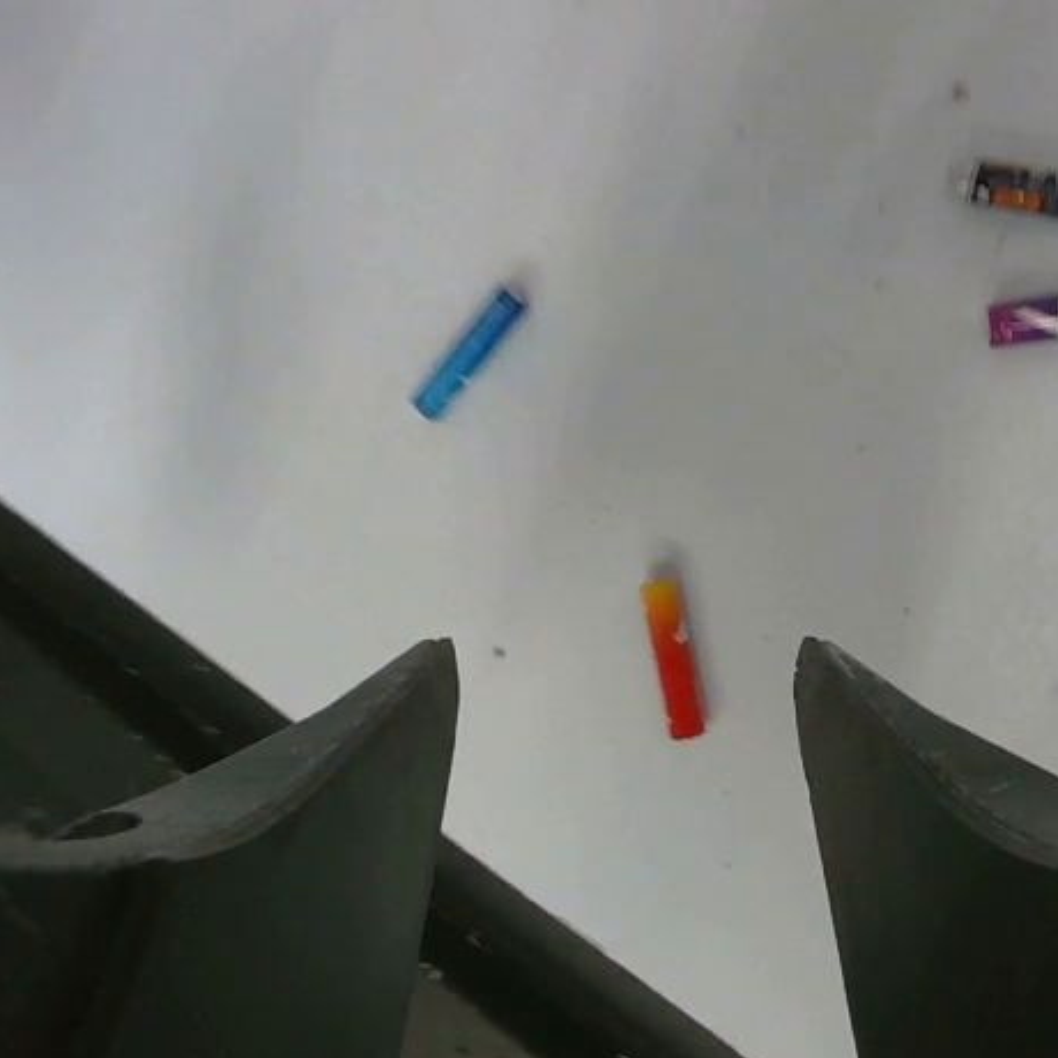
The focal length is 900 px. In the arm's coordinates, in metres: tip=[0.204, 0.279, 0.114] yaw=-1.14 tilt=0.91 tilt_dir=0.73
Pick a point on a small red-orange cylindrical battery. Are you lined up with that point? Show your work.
Small red-orange cylindrical battery: pixel (675, 656)
Spot straight below the gripper: (760, 607)
Offset right in the image ≈ -0.022 m
Offset up in the image ≈ -0.013 m
Image right, in the arm's axes = (cos(yaw), sin(yaw)) = (cos(-1.14), sin(-1.14)) = (0.418, -0.909)
Image up, in the arm's axes = (-sin(yaw), cos(yaw)) = (0.909, 0.418)
Move = offset right × image right + offset up × image up = -0.022 × (0.418, -0.909) + (-0.013) × (0.909, 0.418) = (-0.021, 0.015) m
Target = tip + move = (0.204, 0.279) + (-0.021, 0.015) = (0.183, 0.294) m
Length of the move = √((-0.021)² + 0.015²) = 0.026 m
Lined up (within 0.02 m)? 0.026 ≥ 0.02, so no
